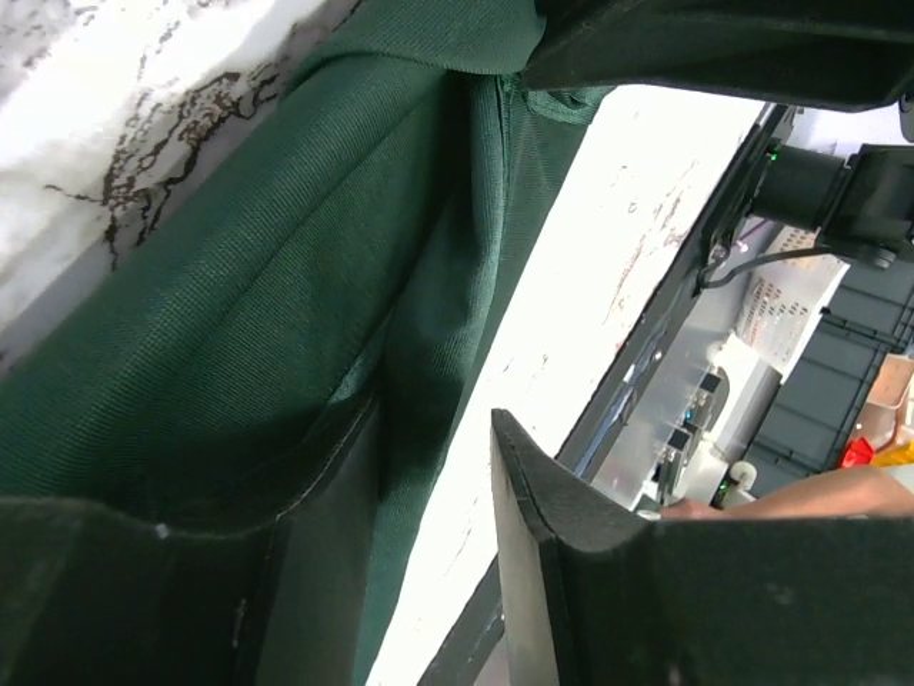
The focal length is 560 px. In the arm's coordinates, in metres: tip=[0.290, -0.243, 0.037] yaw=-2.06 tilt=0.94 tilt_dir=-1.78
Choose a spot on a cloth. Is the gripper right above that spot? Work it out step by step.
Cloth: at (350, 253)
Where the gripper would land: (436, 420)
Offset right in the image ≈ -0.011 m
Offset up in the image ≈ 0.050 m
Image right, in the arm's axes = (cos(yaw), sin(yaw)) = (cos(-2.06), sin(-2.06)) = (-0.470, -0.883)
Image up, in the arm's axes = (-sin(yaw), cos(yaw)) = (0.883, -0.470)
Move = offset right * image right + offset up * image up = -0.011 * (-0.470, -0.883) + 0.050 * (0.883, -0.470) = (0.049, -0.014) m
Goal = tip + move = (0.290, -0.243) + (0.049, -0.014) = (0.339, -0.257) m
Distance to move = sqrt(0.049^2 + (-0.014)^2) = 0.051 m
Lined up (within 0.02 m)? 0.051 >= 0.02, so no
